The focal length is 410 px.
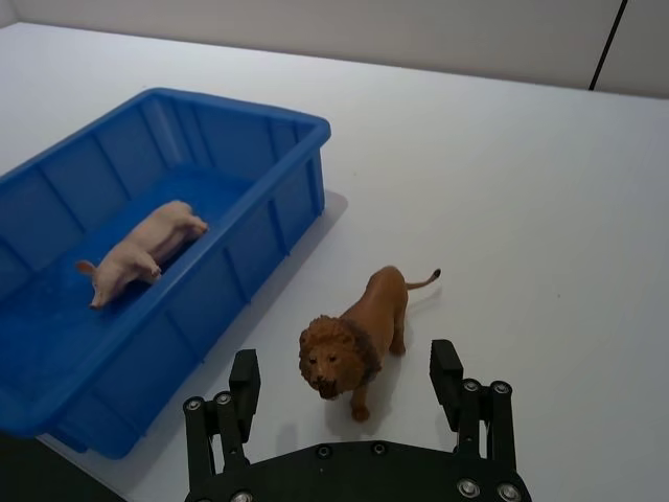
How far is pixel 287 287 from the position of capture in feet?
0.906

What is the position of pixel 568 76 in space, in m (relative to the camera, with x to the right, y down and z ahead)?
(0.256, -0.193, 0.450)

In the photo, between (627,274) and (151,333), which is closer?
(151,333)

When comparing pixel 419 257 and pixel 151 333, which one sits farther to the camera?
pixel 419 257

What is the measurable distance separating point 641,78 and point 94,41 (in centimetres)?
73.6

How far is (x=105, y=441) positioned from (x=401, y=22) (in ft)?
1.628

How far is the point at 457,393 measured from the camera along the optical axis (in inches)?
5.92

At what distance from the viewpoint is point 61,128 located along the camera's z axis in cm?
46.3

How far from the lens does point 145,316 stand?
0.181 meters

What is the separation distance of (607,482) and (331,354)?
14.4 centimetres

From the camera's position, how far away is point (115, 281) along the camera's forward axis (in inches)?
10.13

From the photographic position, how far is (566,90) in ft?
1.417

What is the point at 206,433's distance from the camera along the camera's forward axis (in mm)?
137

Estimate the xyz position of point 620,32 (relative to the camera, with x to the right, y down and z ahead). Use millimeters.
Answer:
(284, -219, 408)

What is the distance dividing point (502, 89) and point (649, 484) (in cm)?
38.0

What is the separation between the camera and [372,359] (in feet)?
0.565

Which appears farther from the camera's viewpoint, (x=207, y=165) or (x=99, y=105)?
(x=99, y=105)
